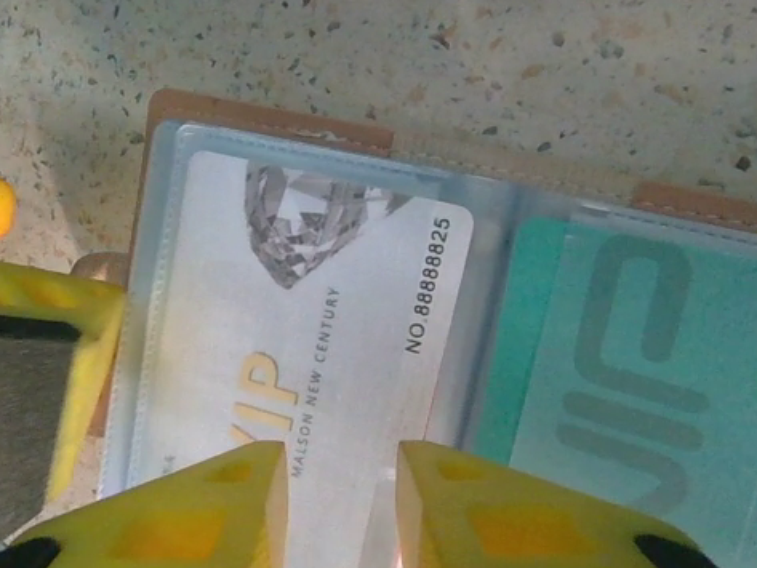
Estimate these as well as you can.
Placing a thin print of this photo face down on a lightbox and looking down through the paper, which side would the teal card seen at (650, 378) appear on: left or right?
left

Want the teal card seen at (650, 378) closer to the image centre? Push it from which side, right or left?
right

